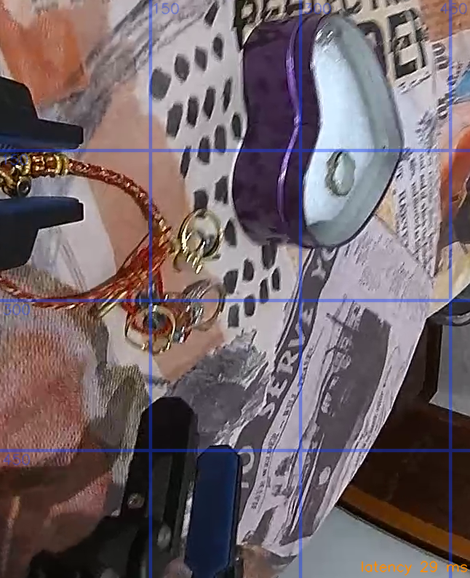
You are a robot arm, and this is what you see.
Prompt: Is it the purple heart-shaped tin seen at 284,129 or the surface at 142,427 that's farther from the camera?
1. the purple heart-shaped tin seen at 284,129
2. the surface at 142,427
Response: 1. the purple heart-shaped tin seen at 284,129

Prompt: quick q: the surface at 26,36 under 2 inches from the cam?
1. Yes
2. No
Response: 2. No

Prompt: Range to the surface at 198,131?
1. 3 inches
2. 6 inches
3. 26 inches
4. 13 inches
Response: 2. 6 inches

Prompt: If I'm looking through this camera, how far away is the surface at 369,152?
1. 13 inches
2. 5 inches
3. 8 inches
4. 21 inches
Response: 3. 8 inches

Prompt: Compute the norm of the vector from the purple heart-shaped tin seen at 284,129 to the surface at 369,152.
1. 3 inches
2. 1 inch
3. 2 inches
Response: 1. 3 inches

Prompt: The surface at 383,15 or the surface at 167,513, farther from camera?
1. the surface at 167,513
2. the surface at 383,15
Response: 2. the surface at 383,15

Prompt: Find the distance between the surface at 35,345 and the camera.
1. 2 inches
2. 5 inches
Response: 2. 5 inches

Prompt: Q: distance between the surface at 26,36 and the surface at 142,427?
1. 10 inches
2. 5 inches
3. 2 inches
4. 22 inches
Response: 2. 5 inches

